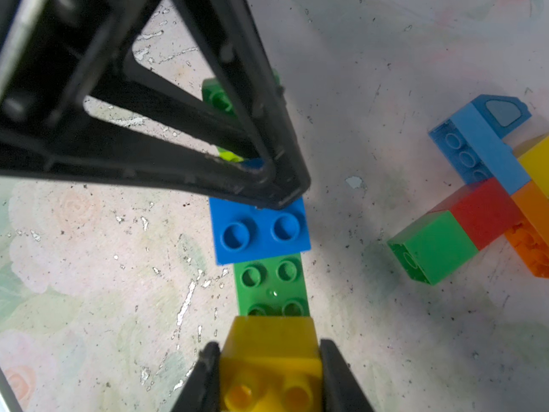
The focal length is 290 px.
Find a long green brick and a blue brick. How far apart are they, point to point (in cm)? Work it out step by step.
Long green brick: pixel (270, 287), depth ~ 10.9 cm
Blue brick: pixel (259, 229), depth ~ 9.6 cm
Difference across the image ~ 2.2 cm
Depth difference = 10.9 - 9.6 = 1.3 cm
Distance = sqrt(difference across the image**2 + depth difference**2) = sqrt(2.2**2 + 1.3**2) = 2.6 cm
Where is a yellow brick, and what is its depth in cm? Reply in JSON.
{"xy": [270, 370], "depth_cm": 8.2}
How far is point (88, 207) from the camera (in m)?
0.241
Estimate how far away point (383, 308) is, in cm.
21.9
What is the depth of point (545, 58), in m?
0.248
